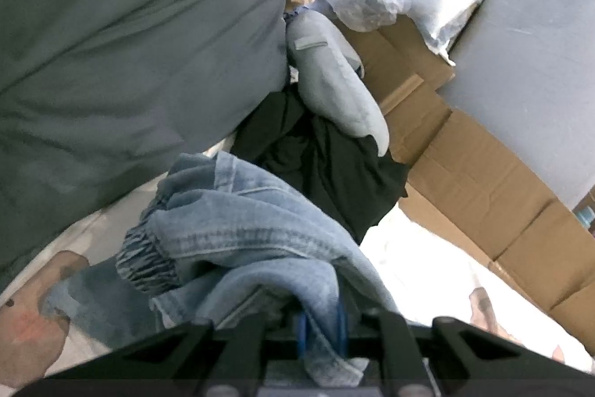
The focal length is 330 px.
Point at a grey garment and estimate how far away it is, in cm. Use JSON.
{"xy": [336, 83], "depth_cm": 47.5}
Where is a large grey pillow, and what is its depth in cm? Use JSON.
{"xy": [114, 51], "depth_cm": 25.4}
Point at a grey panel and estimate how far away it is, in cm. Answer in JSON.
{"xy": [559, 70], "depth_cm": 50.1}
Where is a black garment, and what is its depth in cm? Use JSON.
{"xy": [336, 159], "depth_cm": 47.1}
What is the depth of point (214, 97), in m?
0.400
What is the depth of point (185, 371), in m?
0.066
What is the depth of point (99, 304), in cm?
24.2
